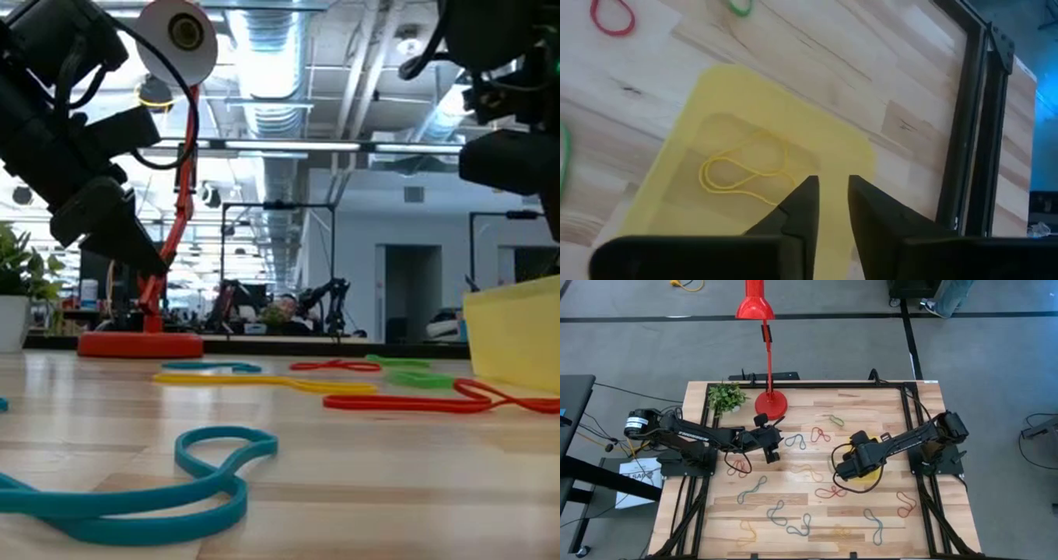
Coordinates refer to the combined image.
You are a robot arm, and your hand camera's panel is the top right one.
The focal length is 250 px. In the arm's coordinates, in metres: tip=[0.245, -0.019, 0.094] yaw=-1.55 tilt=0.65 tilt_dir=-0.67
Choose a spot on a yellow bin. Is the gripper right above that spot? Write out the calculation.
Yellow bin: pixel (785, 140)
Going straight down, the gripper lands at: (762, 178)
Offset right in the picture ≈ 0.022 m
Offset up in the picture ≈ 0.034 m
Picture right, in the arm's axes = (cos(yaw), sin(yaw)) = (cos(-1.55), sin(-1.55)) = (0.021, -1.000)
Picture up, in the arm's axes = (-sin(yaw), cos(yaw)) = (1.000, 0.021)
Move = offset right × picture right + offset up × picture up = 0.022 × (0.021, -1.000) + 0.034 × (1.000, 0.021) = (0.034, -0.021) m
New position = tip + move = (0.245, -0.019) + (0.034, -0.021) = (0.279, -0.040) m
Distance to move = √(0.034² + (-0.021)²) = 0.040 m
Lined up (within 0.02 m)? 0.040 ≥ 0.02, so no
